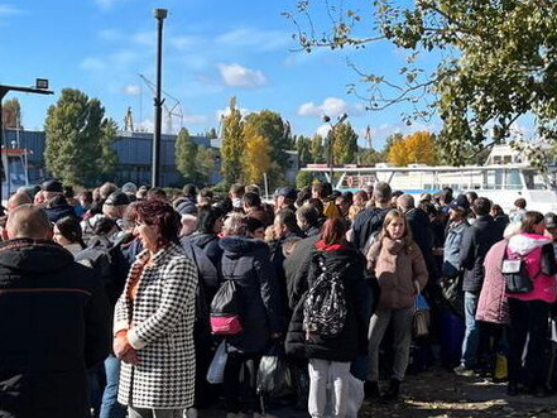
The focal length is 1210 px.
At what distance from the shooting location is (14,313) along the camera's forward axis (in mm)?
5703

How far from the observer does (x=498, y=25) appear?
49.7 feet

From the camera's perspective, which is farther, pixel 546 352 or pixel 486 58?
pixel 486 58

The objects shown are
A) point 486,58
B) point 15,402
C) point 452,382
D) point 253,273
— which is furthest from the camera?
point 486,58

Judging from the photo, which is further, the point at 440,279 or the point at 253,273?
the point at 440,279

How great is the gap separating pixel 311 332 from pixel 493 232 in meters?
4.34

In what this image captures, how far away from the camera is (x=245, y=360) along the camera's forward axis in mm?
10715

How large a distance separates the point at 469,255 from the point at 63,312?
27.1ft

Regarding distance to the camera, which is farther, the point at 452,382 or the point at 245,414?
the point at 452,382

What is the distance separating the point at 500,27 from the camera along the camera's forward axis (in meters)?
15.0

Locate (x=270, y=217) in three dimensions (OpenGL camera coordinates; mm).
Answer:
(-75, -103, -13718)

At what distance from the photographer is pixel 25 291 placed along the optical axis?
5743mm

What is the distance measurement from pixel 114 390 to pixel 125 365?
133cm

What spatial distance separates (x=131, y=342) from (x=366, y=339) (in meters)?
3.32

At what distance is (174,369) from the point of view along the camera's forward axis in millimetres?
7123

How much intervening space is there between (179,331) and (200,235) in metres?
3.47

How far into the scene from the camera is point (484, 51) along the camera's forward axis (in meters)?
15.5

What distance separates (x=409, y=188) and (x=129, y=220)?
42.3 meters

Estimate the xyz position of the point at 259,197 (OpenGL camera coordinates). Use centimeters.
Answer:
(-19, 12, -1328)

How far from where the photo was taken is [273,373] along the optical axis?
10443 millimetres

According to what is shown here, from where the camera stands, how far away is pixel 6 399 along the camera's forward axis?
560cm

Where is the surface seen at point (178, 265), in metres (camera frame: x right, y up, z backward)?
(-0.57, -0.33, -7.15)

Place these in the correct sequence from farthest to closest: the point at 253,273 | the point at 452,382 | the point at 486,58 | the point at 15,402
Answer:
the point at 486,58, the point at 452,382, the point at 253,273, the point at 15,402
